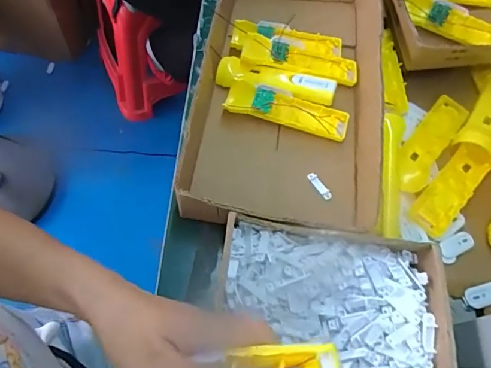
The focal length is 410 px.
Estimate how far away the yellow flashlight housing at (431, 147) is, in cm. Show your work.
Edges: (455, 101), (401, 191)
True size ≈ 13.5 cm
Apparent size = √((455 − 401)² + (191 − 101)²) = 105 px
Depth = focal length × true size ÷ apparent size = 410 × 13.5 ÷ 105 = 52.7 cm
